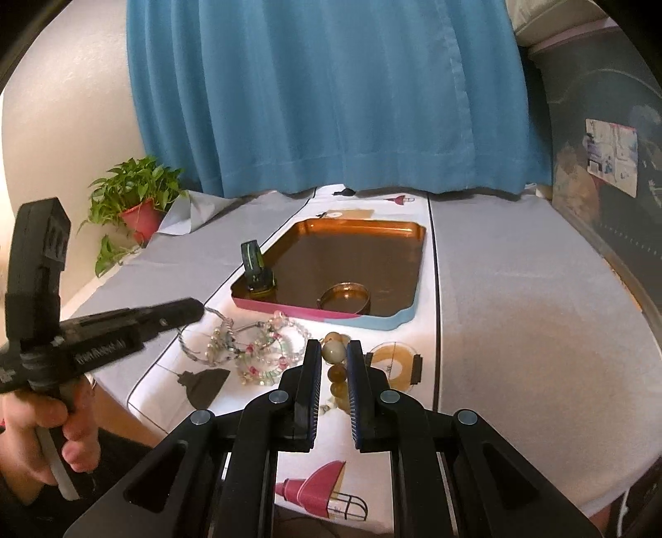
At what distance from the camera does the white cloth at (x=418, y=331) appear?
~25.0cm.
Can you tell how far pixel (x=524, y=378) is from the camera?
~17.1cm.
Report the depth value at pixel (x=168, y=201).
~63.3cm.
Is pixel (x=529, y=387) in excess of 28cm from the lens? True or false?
False.
